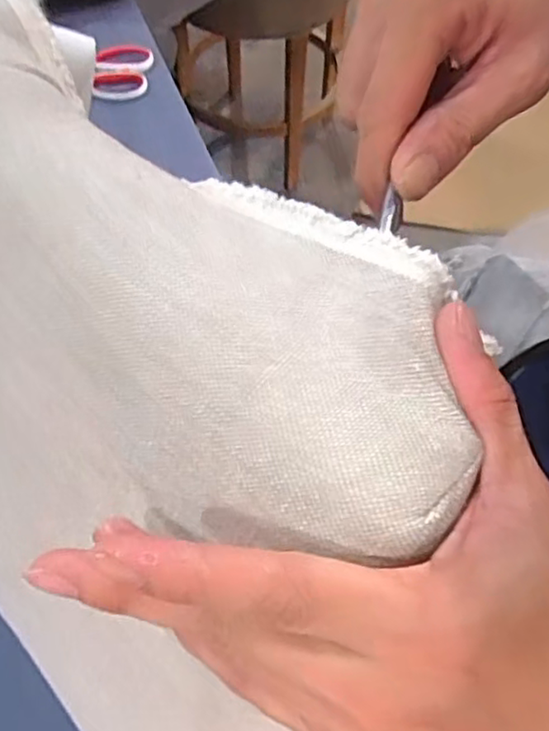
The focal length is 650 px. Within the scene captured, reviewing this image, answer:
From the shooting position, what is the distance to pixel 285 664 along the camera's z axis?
0.565ft

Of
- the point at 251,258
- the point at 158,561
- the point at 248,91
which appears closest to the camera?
the point at 158,561

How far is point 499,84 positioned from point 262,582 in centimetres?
18.4

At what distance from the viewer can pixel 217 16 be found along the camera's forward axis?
129.9 centimetres

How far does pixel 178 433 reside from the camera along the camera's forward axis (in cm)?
19.7

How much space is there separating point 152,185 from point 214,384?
0.293 feet

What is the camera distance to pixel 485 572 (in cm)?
18.3

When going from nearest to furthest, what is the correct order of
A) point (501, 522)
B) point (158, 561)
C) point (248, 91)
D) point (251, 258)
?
point (158, 561) < point (501, 522) < point (251, 258) < point (248, 91)

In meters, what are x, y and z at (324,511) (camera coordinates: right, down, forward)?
(0.013, 0.039, 0.178)

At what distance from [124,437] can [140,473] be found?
0.042ft

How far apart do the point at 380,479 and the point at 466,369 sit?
0.148 ft

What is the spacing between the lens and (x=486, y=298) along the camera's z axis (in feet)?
2.13

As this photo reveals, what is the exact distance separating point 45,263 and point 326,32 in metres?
1.67

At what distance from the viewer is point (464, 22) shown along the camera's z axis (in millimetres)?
220

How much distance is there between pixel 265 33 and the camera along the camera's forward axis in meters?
1.34

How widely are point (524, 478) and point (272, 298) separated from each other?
92mm

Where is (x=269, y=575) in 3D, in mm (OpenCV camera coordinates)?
(-2, 51, 159)

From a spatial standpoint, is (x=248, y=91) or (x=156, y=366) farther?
(x=248, y=91)

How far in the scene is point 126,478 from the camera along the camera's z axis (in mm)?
221

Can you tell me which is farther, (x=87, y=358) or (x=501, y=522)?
(x=87, y=358)

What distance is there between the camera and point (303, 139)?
1.83 metres

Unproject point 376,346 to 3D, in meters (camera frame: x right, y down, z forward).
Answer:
(0.030, -0.006, 0.197)

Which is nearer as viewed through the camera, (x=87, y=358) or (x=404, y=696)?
(x=404, y=696)
